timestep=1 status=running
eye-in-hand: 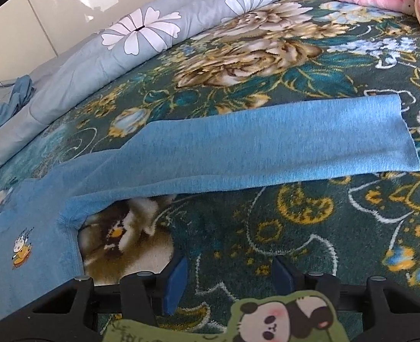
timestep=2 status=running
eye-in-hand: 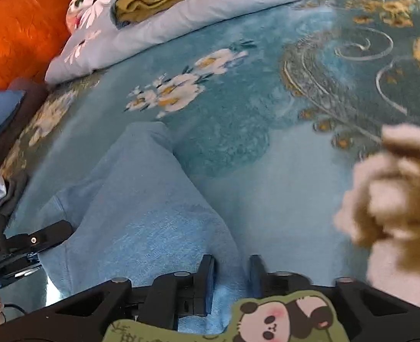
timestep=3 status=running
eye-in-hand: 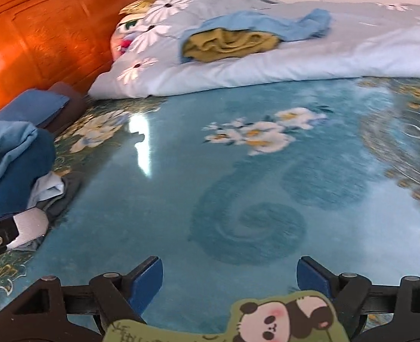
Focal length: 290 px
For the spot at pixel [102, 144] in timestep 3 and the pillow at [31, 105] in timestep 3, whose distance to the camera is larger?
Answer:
The pillow at [31, 105] in timestep 3.
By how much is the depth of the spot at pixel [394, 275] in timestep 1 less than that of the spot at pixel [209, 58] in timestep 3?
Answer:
596 millimetres.
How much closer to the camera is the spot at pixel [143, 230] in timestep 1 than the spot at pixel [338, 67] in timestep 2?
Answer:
50 millimetres.
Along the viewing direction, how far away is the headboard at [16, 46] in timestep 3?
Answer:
About 790 millimetres.
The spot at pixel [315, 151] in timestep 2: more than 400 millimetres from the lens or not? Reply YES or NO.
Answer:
NO.
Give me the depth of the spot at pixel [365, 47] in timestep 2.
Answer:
About 283 millimetres.
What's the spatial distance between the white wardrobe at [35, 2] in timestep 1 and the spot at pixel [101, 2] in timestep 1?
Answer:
About 425 millimetres.
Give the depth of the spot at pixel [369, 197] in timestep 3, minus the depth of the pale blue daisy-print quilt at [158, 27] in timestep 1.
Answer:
-263 millimetres.
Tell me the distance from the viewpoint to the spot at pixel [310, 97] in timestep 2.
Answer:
About 271 millimetres.
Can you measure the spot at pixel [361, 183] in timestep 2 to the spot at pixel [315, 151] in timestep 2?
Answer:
About 51 millimetres.
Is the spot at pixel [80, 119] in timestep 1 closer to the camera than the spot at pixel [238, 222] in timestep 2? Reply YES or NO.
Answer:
NO.
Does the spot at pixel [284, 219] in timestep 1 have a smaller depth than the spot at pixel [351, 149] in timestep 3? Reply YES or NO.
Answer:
YES.
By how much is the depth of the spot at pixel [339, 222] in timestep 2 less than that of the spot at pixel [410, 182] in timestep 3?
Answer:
117 millimetres.
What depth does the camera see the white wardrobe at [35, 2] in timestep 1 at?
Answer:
About 1260 millimetres.
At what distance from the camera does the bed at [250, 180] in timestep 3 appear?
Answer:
About 398 millimetres.
